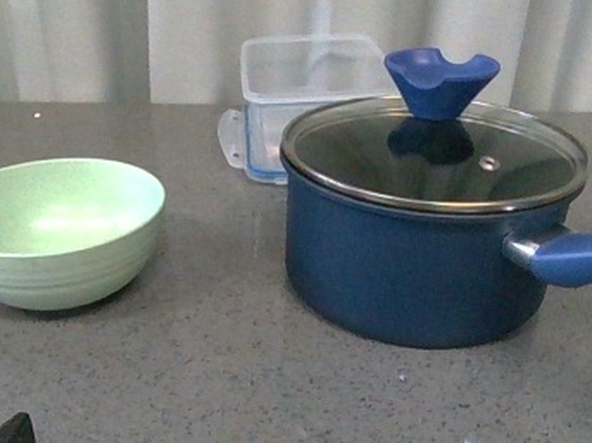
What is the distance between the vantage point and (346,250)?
14.10 inches

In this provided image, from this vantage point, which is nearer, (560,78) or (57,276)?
(57,276)

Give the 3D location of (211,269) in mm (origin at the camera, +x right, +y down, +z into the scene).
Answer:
(-54, 31, 438)

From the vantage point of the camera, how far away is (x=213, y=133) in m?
0.67

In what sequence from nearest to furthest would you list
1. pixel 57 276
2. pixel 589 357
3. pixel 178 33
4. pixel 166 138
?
pixel 57 276 → pixel 589 357 → pixel 166 138 → pixel 178 33

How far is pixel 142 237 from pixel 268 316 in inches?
3.34

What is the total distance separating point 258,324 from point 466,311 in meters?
0.11

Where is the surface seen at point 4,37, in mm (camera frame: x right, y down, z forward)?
(-312, -197, 730)

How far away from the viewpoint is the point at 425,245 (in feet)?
1.11

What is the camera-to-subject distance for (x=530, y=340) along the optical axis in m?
0.38

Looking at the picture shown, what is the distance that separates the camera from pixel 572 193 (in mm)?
348

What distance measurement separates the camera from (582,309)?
0.41m

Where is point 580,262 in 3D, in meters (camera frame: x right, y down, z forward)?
(0.123, 0.018, 0.305)

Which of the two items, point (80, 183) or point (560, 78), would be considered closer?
point (80, 183)

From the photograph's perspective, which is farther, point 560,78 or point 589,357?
point 560,78

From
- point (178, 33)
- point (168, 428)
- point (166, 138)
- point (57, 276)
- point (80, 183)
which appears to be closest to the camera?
point (168, 428)

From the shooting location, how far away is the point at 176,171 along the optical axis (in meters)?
0.58

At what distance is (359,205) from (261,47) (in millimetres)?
436

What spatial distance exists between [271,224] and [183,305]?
4.75 inches

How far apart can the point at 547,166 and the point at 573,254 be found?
0.07 meters

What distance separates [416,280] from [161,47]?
1.581 feet

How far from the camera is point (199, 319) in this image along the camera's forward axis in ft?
1.27

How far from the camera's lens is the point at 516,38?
0.74 metres
